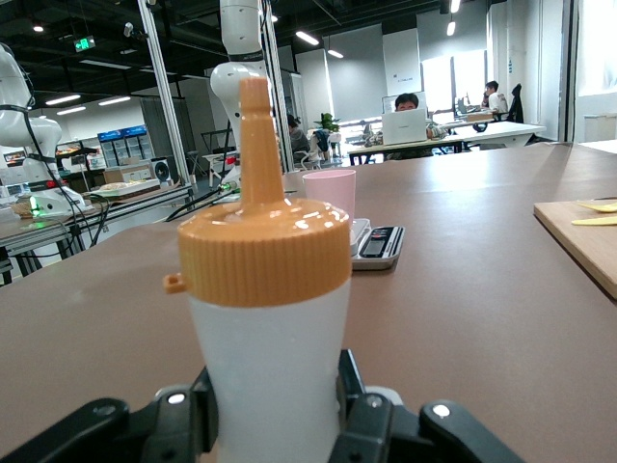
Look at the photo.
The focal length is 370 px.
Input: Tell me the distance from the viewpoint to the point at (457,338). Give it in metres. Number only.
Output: 0.313
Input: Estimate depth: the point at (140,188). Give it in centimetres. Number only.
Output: 194.2
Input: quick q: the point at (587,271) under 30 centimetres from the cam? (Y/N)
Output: N.
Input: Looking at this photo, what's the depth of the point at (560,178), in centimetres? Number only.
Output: 85.4
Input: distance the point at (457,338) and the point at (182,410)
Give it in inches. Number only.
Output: 10.3
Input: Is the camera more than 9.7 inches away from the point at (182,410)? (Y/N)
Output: N.
